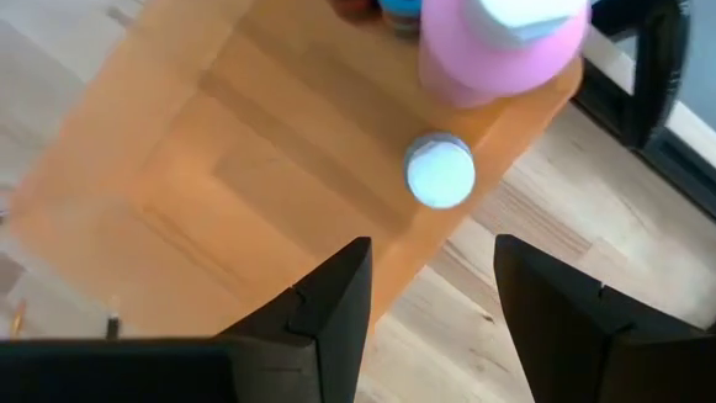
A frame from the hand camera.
Question: Which vertical edge of the picture, left or right, is nearest to the tall pink bottle at 499,21?
Answer: right

Question: For someone behind the camera facing the same way, is the tall pink bottle at 499,21 on their left-hand side?
Answer: no

